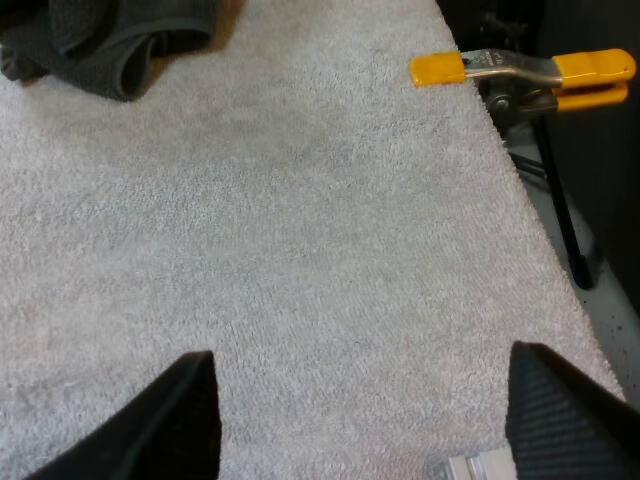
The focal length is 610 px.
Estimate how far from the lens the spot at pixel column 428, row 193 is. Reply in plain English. Measured from the camera, the spot at pixel column 428, row 193 is 33.4 centimetres away.
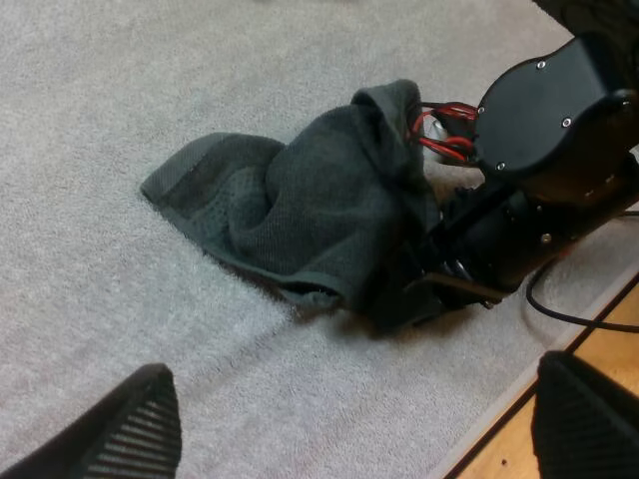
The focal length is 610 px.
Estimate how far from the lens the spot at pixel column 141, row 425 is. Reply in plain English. Measured from the camera, the spot at pixel column 141, row 425 is 8.6 centimetres away.
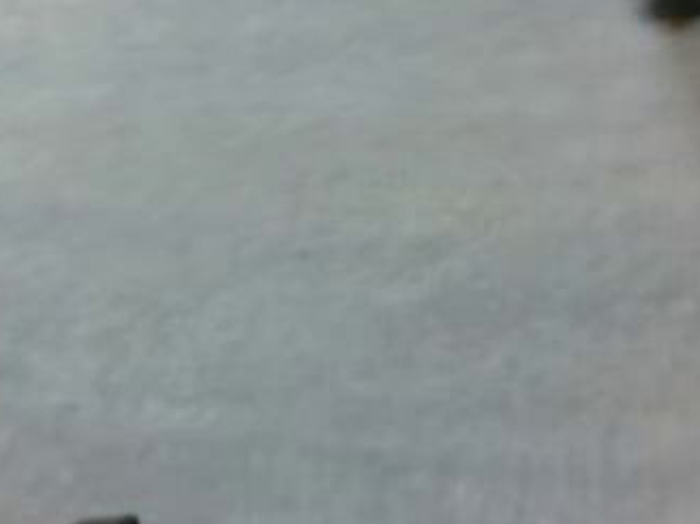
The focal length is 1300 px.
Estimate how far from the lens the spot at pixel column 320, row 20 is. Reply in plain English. Measured from the camera, the spot at pixel column 320, row 20 is 61.9 centimetres away.
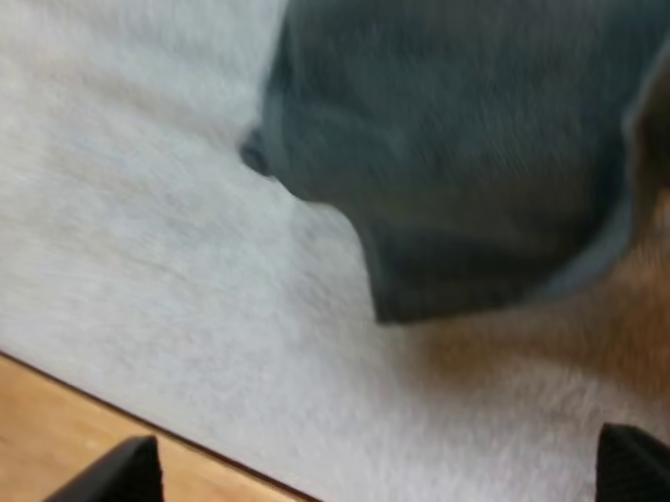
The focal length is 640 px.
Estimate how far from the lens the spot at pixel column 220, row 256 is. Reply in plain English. Measured from the camera, the spot at pixel column 220, row 256 is 29.4 centimetres away.
